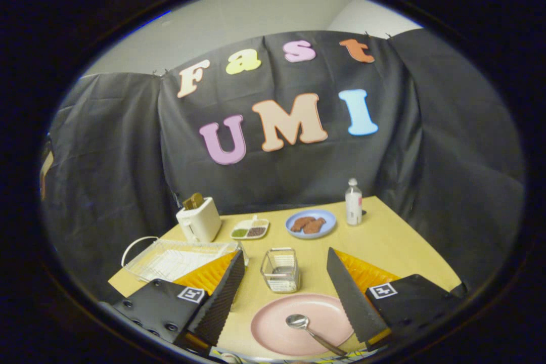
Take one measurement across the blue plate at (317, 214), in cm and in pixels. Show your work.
Real size ≈ 20.4 cm
Edges: (285, 225), (335, 223)
Size in pixels = √((335 - 285)² + (225 - 223)²) = 50 px
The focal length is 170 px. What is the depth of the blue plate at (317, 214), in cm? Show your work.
Distance = focal length · real size / size in pixels = 170 · 20.4 / 50 = 69.4 cm
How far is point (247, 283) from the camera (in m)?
0.405
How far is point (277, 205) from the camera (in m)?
0.993
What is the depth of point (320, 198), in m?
0.929
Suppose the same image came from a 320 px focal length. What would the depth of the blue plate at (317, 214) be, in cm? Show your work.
Distance = focal length · real size / size in pixels = 320 · 20.4 / 50 = 130.6 cm
